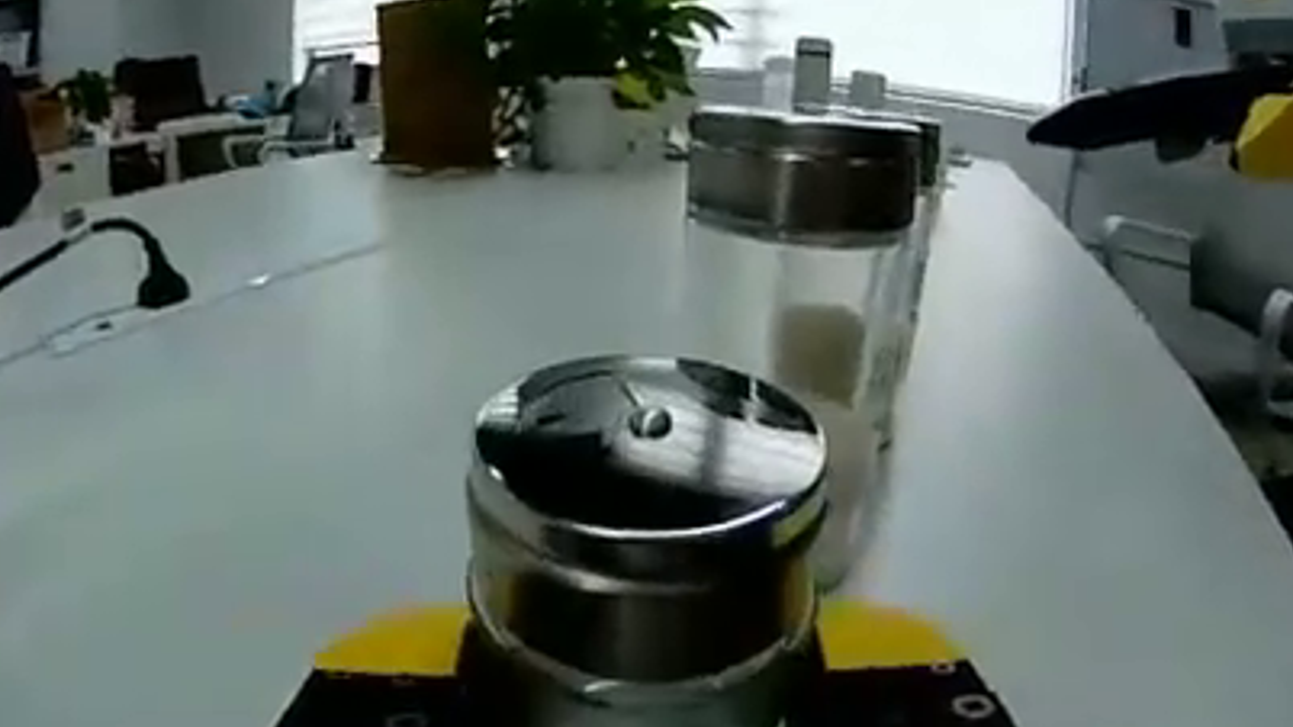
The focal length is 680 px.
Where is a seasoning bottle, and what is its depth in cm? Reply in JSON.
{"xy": [799, 197], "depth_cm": 12.9}
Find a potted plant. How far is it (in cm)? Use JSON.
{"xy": [583, 27], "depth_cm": 83.9}
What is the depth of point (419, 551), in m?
0.176
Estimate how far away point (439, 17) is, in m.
0.843
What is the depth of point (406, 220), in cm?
58.2
